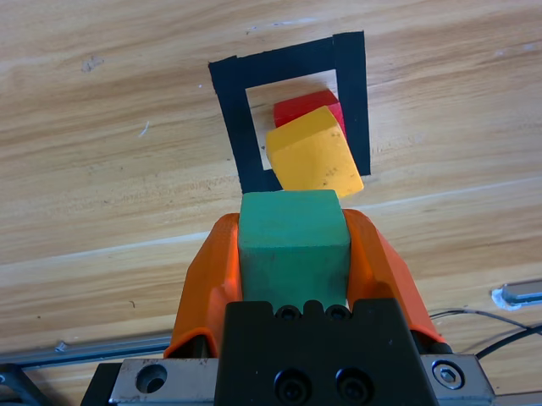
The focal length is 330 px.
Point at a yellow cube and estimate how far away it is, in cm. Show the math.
Position in the image: (313, 162)
Edge pixels: (277, 177), (347, 145)
Apparent size = sqrt((347 - 277)^2 + (177 - 145)^2) = 77 px
True size ≈ 3.9 cm
Distance = focal length * true size / apparent size = 330 * 3.9 / 77 = 16.7 cm
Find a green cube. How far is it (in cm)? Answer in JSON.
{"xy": [294, 244], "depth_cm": 12.0}
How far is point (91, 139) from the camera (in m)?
0.246
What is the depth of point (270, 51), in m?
0.216
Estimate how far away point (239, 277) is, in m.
0.120
